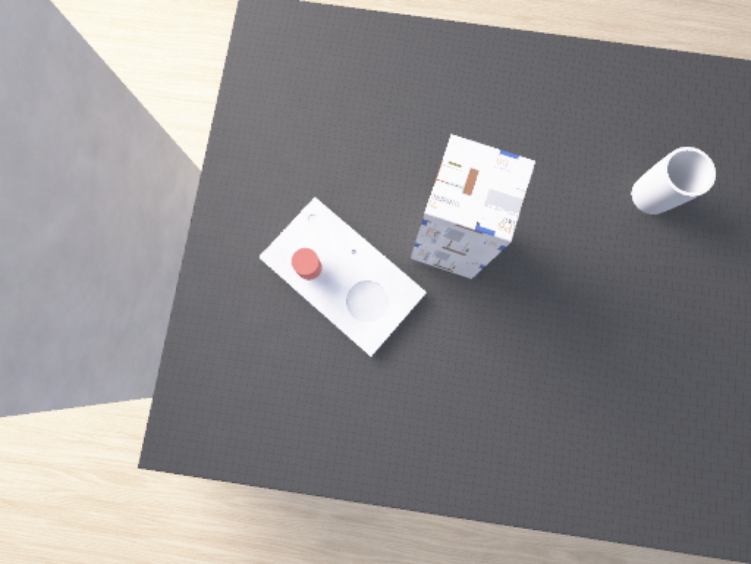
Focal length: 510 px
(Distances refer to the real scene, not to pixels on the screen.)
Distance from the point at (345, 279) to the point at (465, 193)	8.2 inches
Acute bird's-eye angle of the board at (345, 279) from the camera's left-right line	41°
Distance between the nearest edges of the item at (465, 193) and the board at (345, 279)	0.8 inches
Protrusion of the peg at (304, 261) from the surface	1.4 inches
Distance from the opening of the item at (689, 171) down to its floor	2.8 inches
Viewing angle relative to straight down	10°
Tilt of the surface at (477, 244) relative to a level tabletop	90°
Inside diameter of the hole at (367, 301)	1.9 inches
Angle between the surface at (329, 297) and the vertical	90°
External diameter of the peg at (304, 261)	1.2 inches
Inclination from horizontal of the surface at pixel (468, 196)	0°
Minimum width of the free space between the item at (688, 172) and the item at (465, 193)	6.9 inches
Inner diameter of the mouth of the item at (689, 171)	1.9 inches
